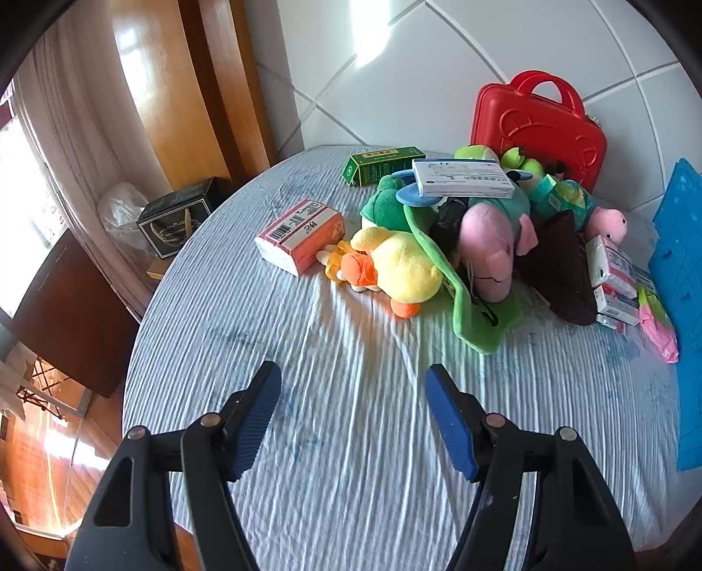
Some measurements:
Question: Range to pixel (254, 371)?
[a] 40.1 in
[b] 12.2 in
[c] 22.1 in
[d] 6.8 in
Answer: [b]

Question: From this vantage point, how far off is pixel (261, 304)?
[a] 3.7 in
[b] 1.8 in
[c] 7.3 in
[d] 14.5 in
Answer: [d]

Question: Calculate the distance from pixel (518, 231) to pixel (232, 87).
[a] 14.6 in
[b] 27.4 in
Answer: [b]

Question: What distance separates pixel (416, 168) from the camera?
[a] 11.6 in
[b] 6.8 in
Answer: [a]

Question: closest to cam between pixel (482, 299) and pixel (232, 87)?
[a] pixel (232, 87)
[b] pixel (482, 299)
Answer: [b]

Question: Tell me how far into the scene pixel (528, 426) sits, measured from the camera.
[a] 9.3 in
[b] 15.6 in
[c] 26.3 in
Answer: [a]

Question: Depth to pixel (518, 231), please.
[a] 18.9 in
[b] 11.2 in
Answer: [b]

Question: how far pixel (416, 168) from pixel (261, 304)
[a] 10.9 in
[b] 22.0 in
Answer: [a]

